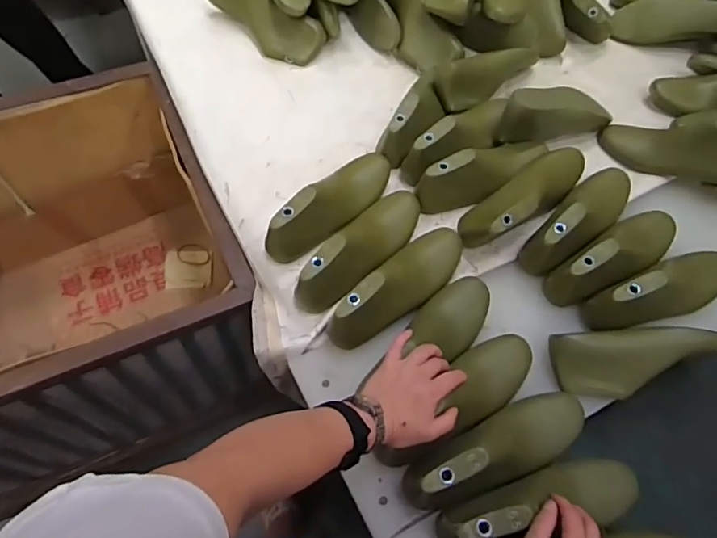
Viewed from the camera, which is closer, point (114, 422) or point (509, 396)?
point (509, 396)

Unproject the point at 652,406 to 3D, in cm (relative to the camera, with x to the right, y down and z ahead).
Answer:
(39.7, 18.6, 67.7)

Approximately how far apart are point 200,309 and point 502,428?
0.436 meters

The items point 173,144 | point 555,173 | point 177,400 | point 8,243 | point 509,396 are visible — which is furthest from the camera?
point 8,243

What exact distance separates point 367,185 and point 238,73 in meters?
0.350

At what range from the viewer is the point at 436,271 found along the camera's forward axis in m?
0.684

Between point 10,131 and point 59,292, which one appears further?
point 59,292

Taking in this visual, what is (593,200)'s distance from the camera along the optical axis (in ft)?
2.538

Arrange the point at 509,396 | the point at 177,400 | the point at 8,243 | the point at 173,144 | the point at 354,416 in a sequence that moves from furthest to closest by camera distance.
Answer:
the point at 8,243 > the point at 177,400 > the point at 173,144 > the point at 509,396 > the point at 354,416

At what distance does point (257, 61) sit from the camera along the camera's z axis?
3.009ft

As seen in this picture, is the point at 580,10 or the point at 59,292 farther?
the point at 59,292

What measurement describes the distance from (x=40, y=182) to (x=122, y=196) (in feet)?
0.533

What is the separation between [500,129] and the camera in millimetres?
810

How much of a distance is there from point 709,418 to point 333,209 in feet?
1.995

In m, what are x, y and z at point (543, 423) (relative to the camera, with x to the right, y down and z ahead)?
(0.218, 0.182, 0.589)

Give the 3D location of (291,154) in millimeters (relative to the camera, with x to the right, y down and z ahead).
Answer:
(-111, -189, 827)

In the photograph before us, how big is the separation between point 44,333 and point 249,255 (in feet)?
2.291

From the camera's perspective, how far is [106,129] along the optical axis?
3.267 ft

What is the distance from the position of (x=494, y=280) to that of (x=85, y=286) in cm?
97.8

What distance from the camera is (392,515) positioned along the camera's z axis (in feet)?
1.926

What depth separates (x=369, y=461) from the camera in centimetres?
61.1

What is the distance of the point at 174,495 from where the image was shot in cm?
26.6

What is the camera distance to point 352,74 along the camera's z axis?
928mm
